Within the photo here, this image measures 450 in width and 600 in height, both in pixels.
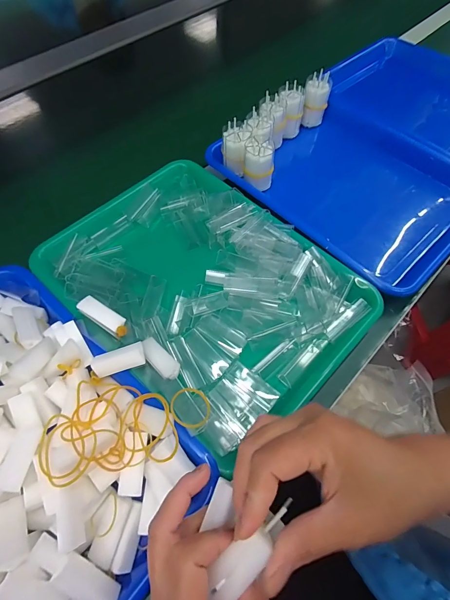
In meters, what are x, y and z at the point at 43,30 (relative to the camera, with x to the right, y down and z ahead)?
(-0.782, -1.162, 1.384)

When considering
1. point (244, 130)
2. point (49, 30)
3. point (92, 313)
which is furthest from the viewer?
point (49, 30)

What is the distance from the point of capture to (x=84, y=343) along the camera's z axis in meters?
0.308

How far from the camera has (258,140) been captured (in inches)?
16.05

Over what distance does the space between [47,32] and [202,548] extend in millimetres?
1935

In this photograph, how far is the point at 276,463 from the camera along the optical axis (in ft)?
0.559

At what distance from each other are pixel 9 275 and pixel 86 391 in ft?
0.574

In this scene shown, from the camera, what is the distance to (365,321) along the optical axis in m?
0.337

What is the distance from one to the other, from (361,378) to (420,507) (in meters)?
0.662

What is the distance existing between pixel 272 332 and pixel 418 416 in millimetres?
503

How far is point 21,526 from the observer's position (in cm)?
23.7

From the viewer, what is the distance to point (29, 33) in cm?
138.3

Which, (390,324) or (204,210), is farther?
(204,210)

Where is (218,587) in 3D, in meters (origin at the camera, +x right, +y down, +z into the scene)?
(-0.004, 0.157, 0.176)

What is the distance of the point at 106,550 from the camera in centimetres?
24.2

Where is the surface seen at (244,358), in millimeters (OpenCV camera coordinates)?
(20, 60, 326)

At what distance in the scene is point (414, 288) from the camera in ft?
1.180

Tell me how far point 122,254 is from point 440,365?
3.279 ft

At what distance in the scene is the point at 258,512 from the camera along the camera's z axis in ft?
0.553

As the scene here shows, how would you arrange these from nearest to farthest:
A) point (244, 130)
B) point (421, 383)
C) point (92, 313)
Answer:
1. point (92, 313)
2. point (244, 130)
3. point (421, 383)

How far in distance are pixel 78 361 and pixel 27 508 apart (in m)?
0.116

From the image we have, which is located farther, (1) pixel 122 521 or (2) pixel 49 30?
(2) pixel 49 30

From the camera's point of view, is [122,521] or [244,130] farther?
[244,130]
